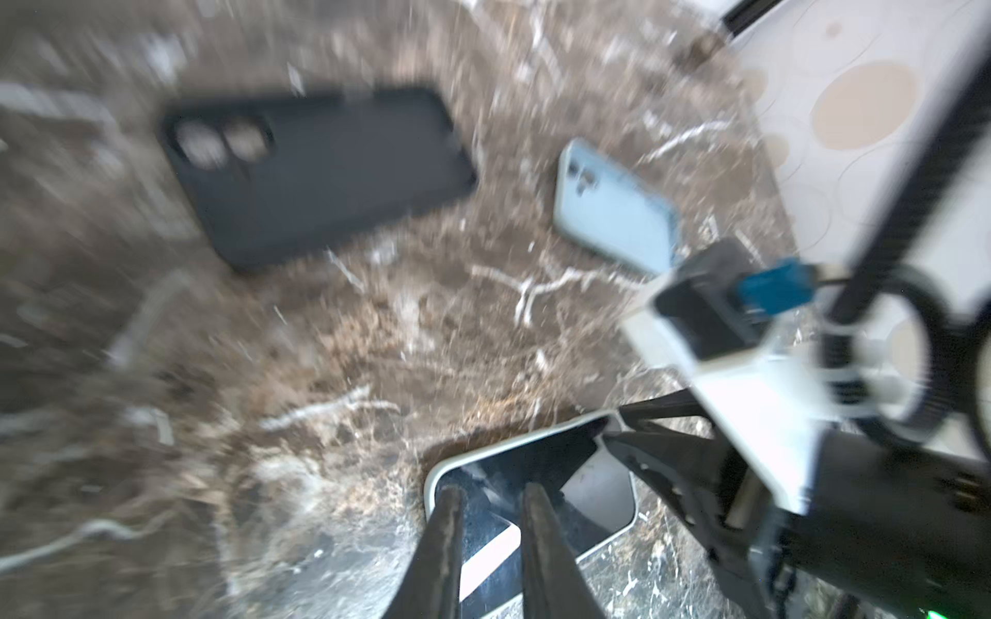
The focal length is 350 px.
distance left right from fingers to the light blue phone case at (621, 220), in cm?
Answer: Right by 11.8 cm
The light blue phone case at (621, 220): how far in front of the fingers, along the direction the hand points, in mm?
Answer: 242 mm
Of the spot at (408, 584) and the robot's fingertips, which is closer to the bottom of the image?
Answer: The spot at (408, 584)
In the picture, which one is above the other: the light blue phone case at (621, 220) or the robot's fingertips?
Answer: The light blue phone case at (621, 220)
